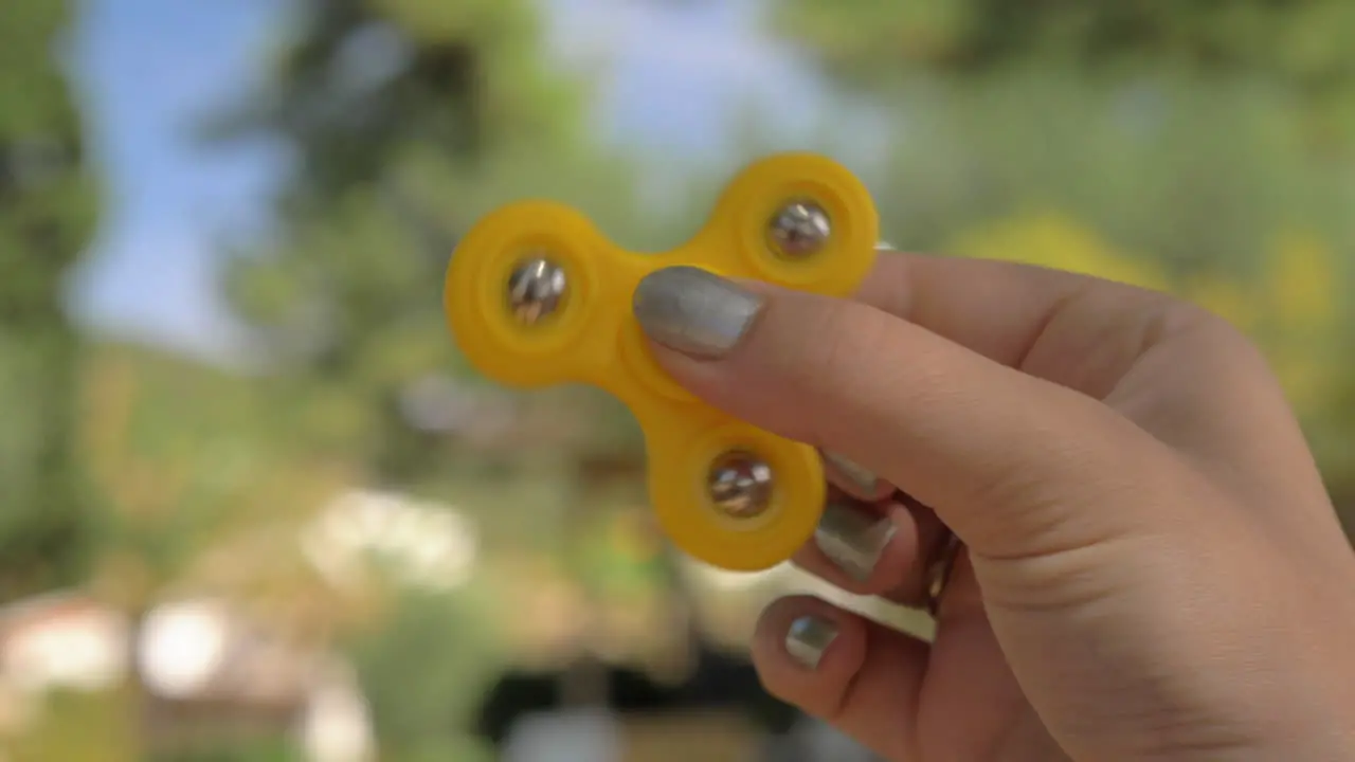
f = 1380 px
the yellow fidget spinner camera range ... 22.1 centimeters.
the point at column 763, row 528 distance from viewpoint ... 22.2 centimeters.
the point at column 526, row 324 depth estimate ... 21.8 centimeters.
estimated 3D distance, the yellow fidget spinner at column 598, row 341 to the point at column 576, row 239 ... 1.6 centimeters.
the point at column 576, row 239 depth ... 22.0 centimeters.
